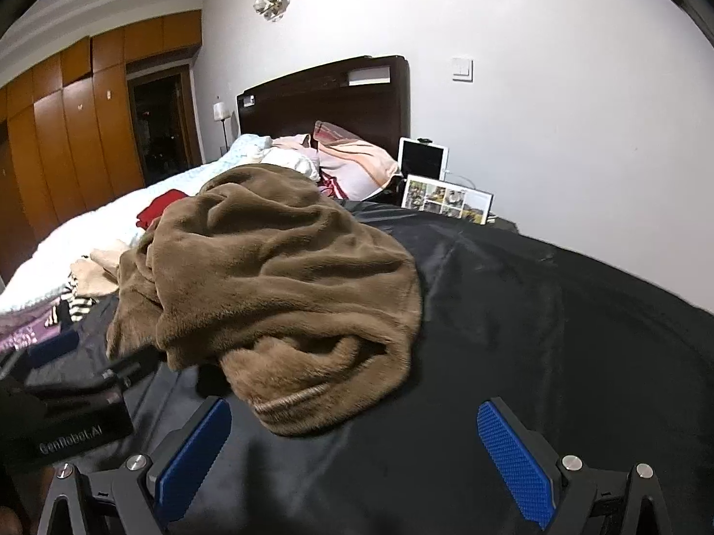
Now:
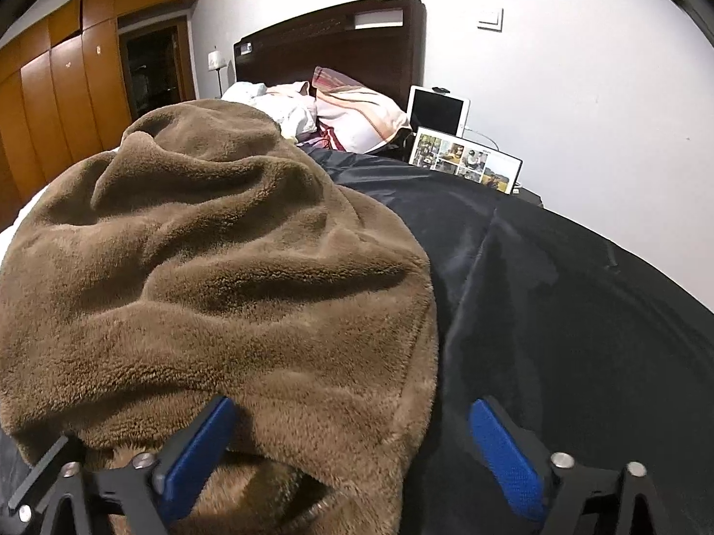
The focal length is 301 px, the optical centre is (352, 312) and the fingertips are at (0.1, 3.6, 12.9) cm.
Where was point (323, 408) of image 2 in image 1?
[369, 314]
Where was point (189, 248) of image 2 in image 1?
[286, 251]
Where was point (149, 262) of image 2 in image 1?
[264, 257]
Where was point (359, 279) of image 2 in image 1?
[377, 267]
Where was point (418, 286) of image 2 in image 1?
[407, 269]
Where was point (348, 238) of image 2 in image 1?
[370, 249]
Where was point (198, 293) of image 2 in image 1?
[298, 271]
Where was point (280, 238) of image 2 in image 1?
[333, 249]
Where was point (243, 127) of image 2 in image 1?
[299, 186]
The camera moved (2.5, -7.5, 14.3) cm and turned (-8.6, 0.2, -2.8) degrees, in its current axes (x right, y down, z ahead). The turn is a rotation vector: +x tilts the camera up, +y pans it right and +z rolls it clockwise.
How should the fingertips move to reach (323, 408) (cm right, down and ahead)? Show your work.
In image 1: (369, 314)
Lens distortion: small
Corrected for the turn = (369, 314) rotated by (8.6, -0.2, 2.8) degrees = (369, 269)
Shift in y = 269 - 408 = -139 px
Pixels from centre = 269 - 312 = -43 px
Depth = (focal length * move down - pixels from centre * move ahead) / shift = (301 * (-7.5) - (-43) * 14.3) / (-139) = (-2257.5 - (-614.9)) / (-139) = -1642.6 / (-139) = 11.8 cm
Right of the camera ~ -1.2 cm
Down from the camera ~ 3.9 cm
Offset = (right, down, depth) - fingertips = (-1.2, 3.9, 11.8) - (0.1, 3.6, 12.9) = (-1.3, 0.3, -1.1) cm
If I closed now, would that point be between the fingertips? yes
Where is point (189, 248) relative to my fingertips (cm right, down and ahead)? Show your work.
In image 1: (286, 251)
Lens distortion: too large to triangulate
Estimated depth ~ 14.6 cm
Right of the camera ~ -9.0 cm
Down from the camera ~ -3.6 cm
Offset = (right, down, depth) - fingertips = (-9.0, -3.6, 14.6) - (0.1, 3.6, 12.9) = (-9.1, -7.2, 1.7) cm
If I closed now, would that point be between the fingertips? no
